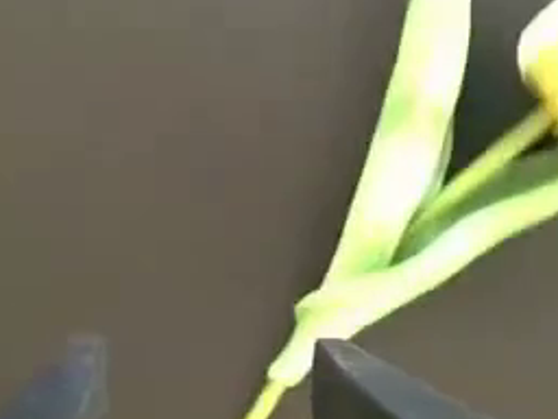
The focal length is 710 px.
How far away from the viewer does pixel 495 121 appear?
170mm

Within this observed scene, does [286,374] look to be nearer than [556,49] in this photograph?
No

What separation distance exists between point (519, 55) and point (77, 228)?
4.72 inches

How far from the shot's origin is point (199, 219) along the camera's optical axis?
18.9 cm

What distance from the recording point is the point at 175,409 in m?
0.200

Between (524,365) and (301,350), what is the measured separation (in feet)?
0.172

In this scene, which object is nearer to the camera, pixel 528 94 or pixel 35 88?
pixel 528 94

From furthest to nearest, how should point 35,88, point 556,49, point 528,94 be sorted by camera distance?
point 35,88
point 528,94
point 556,49

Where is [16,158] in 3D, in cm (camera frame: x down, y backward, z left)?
(-1.5, -19.8, 7.6)

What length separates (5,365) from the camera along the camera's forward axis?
0.212 m

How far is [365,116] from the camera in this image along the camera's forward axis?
175mm

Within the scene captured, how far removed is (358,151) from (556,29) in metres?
0.049

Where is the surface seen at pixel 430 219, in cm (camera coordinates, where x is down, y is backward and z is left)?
(0.3, -16.8, -3.3)

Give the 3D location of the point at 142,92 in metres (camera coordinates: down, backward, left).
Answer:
(-0.031, -0.187, 0.037)

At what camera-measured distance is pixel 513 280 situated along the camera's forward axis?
174 millimetres

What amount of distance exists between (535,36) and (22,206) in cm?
13.8

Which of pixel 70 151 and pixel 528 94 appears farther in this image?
pixel 70 151

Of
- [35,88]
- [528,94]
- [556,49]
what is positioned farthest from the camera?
[35,88]

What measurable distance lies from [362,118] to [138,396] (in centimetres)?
10.1

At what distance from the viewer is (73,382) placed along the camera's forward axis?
81 mm

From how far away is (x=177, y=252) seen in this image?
0.192 metres

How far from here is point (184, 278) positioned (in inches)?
7.59

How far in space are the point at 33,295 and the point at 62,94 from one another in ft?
0.199
